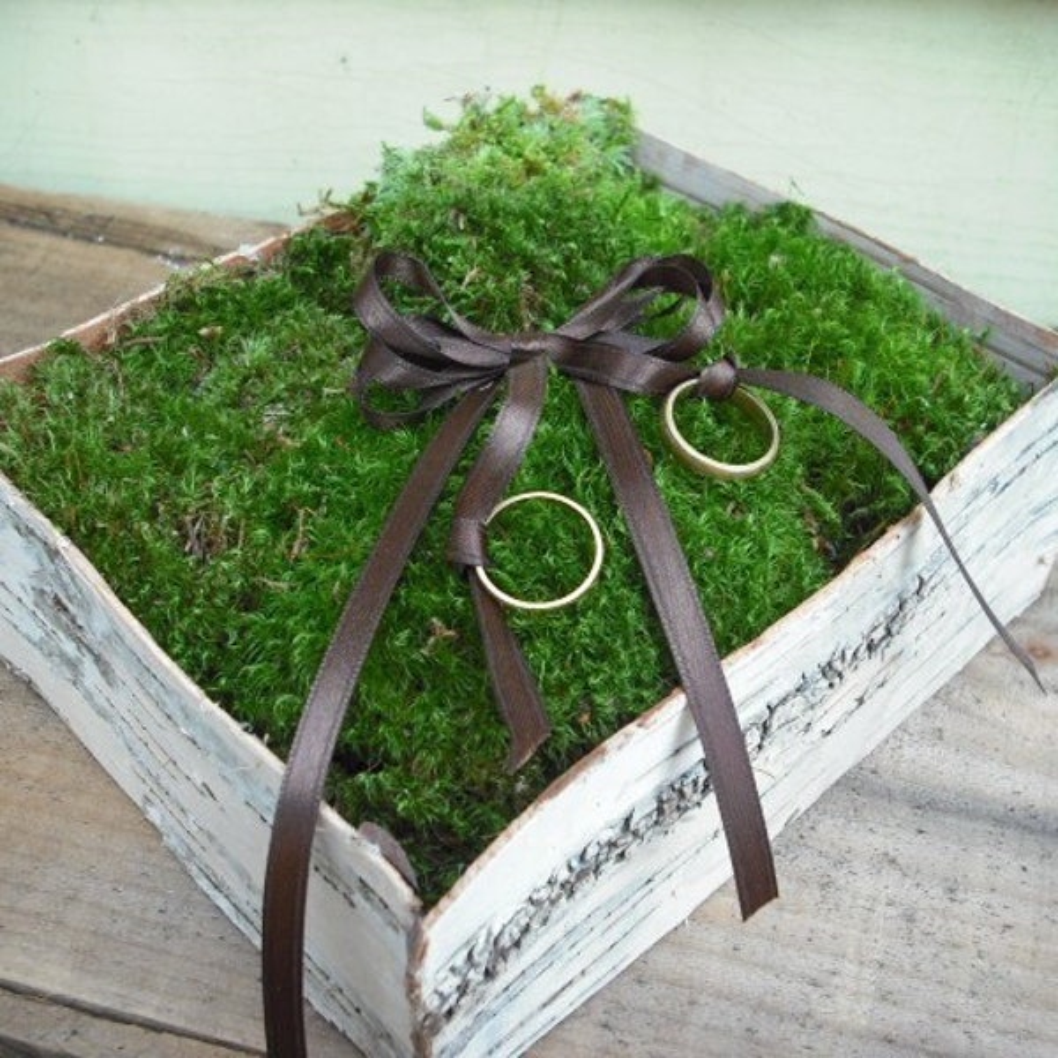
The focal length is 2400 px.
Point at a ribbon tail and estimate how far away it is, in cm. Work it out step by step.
Pixel: (688, 646)
Edges: (603, 387), (767, 900)
Size in the image = sqrt((767 - 603)^2 + (900 - 387)^2) = 539 px
Physical size: about 8.8 cm
Distance = focal length * physical size / size in the image = 2400 * 8.8 / 539 = 39.2 cm
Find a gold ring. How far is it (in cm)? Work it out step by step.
Pixel: (566, 596)
Edges: (515, 609), (577, 503)
Size in the image = sqrt((577 - 515)^2 + (609 - 503)^2) = 123 px
Physical size: about 2.0 cm
Distance = focal length * physical size / size in the image = 2400 * 2.0 / 123 = 39.0 cm
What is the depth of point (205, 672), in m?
0.397
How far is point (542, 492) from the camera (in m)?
0.406
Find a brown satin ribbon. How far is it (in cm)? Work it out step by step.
Pixel: (665, 570)
Edges: (277, 1057), (679, 260)
Size in the image = sqrt((679 - 277)^2 + (1057 - 260)^2) = 893 px
Physical size: about 15.0 cm
Distance = focal length * physical size / size in the image = 2400 * 15.0 / 893 = 40.3 cm
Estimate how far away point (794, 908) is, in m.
0.437
